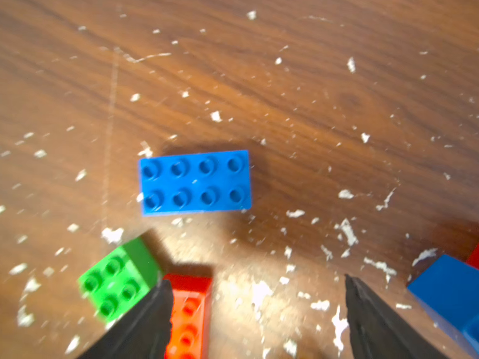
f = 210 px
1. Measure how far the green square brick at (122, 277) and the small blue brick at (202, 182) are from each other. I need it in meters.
~0.070 m
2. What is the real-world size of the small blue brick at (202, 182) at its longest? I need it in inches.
~2.5 in
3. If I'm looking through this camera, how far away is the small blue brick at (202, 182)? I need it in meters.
~0.120 m
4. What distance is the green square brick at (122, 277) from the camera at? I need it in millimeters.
~122 mm
